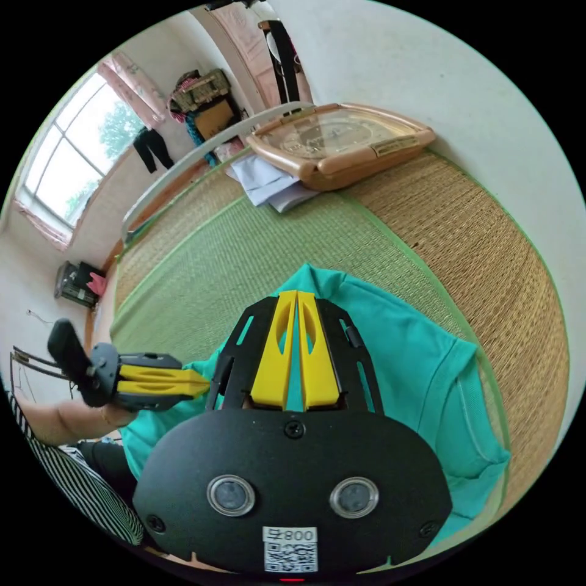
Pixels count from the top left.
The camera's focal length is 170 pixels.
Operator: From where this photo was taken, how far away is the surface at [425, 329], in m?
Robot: Approx. 0.167 meters.
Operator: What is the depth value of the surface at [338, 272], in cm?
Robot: Approx. 21.6 centimeters.
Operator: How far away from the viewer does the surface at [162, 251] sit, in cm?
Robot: Approx. 39.3 centimeters.
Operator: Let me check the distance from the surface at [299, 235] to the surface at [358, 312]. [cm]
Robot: Approx. 15.6 centimeters.
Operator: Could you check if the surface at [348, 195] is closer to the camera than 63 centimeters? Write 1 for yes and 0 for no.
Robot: 1
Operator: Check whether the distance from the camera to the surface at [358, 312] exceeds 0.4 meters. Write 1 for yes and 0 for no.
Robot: 0
